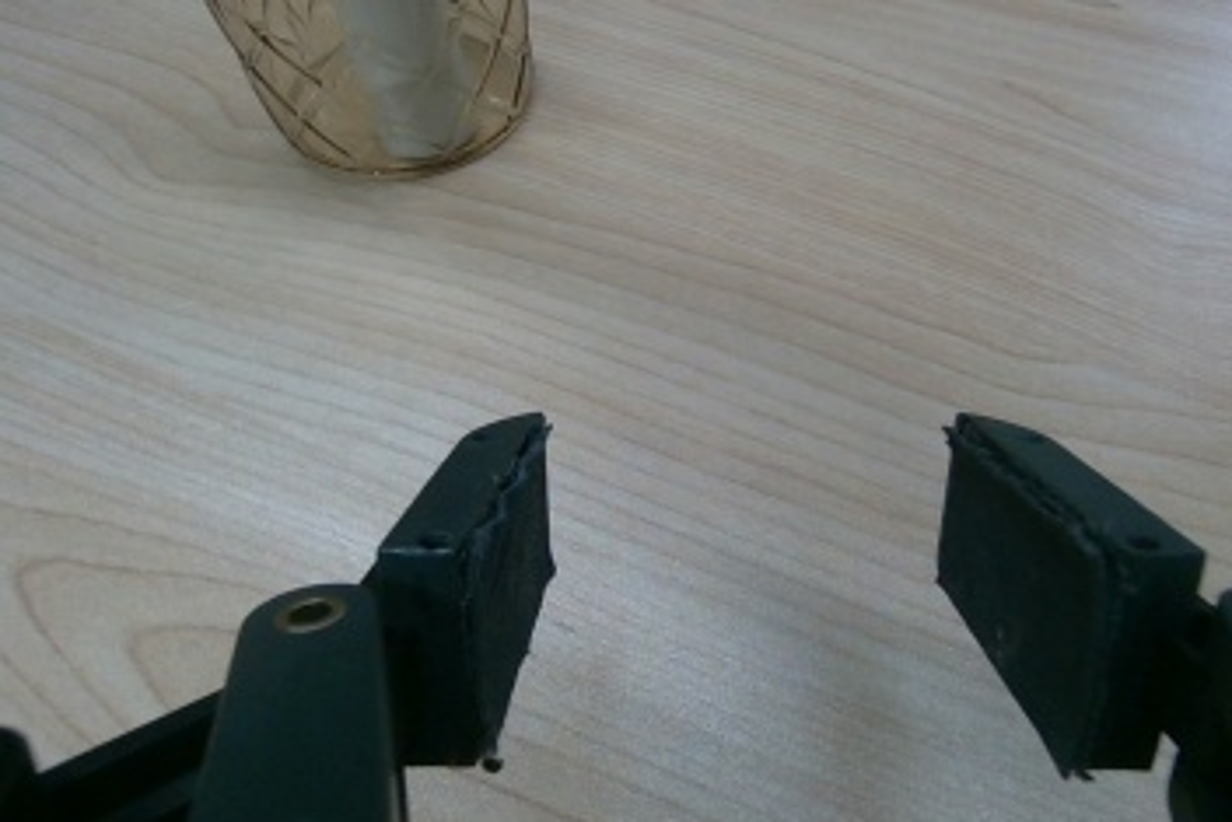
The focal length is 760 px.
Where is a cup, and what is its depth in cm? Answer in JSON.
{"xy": [390, 78], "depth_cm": 17.8}
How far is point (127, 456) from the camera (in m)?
0.15
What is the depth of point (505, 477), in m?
0.08
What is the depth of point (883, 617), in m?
0.14
